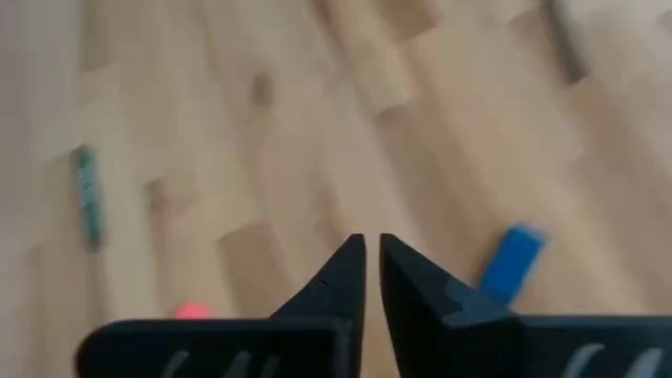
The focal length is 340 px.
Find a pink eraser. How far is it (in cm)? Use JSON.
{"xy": [194, 309], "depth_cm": 22.9}
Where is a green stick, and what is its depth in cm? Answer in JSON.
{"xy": [87, 194], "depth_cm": 26.4}
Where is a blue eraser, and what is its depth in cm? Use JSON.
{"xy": [511, 258], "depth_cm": 20.6}
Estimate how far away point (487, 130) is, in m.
0.235
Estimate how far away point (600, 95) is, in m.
0.231
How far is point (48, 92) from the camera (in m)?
0.299
